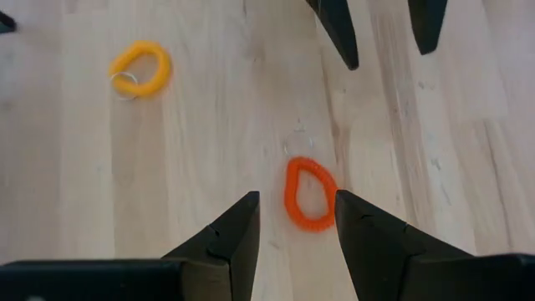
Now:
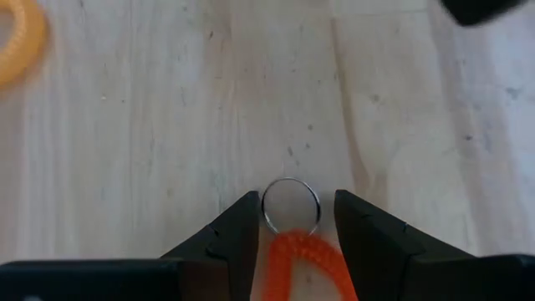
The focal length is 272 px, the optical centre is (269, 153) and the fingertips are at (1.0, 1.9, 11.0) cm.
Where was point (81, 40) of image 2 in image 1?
[187, 68]
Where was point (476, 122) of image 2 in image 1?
[399, 101]
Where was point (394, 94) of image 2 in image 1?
[354, 88]
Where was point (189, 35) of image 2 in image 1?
[243, 62]
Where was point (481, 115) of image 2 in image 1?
[403, 97]
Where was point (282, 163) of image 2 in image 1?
[295, 126]
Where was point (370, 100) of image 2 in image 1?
[341, 93]
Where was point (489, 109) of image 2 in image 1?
[408, 94]
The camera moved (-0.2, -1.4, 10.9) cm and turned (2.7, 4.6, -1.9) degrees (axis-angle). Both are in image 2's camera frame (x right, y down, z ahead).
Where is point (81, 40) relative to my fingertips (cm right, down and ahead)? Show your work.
Same point in image 1: (187, 68)
Lens distortion: small
Without the rotation = (187, 68) rotated by (-2.7, -4.6, 1.9) degrees = (167, 77)
Shift in x = 167 - 81 = 86 px
Pixels from centre = 167 - 269 = -102 px
Depth = (focal length × move right - pixels from centre × move ahead) / shift = (272 × (-0.2) - (-102) × 10.9) / 86 = (-54.4 - (-1111.8)) / 86 = 1057.4 / 86 = 12.3 cm
Right of the camera = (x - centre x) × depth / focal length = (81 - 269) × 12.3 / 272 = -8.5 cm
Down from the camera = (y - centre y) × depth / focal length = (40 - 153) × 12.3 / 272 = -5.1 cm
Offset = (right, down, depth) - fingertips = (-8.5, -5.1, 12.3) - (1.0, 1.9, 11.0) = (-9.5, -7.0, 1.3) cm
If I closed now, would that point be between the fingertips? no
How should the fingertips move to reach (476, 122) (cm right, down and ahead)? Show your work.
Same point in image 1: (399, 101)
Lens distortion: small
Without the rotation = (399, 101) rotated by (-2.7, -4.6, 1.9) degrees = (374, 120)
Shift in x = 374 - 476 = -102 px
Pixels from centre = 374 - 269 = 105 px
Depth = (focal length × move right - pixels from centre × move ahead) / shift = (272 × (-0.2) - 105 × 10.9) / (-102) = (-54.4 - 1144.5) / (-102) = -1198.9 / (-102) = 11.8 cm
Right of the camera = (x - centre x) × depth / focal length = (476 - 269) × 11.8 / 272 = 9.0 cm
Down from the camera = (y - centre y) × depth / focal length = (122 - 153) × 11.8 / 272 = -1.3 cm
Offset = (right, down, depth) - fingertips = (9.0, -1.3, 11.8) - (1.0, 1.9, 11.0) = (8.0, -3.2, 0.8) cm
If I closed now, would that point be between the fingertips? no
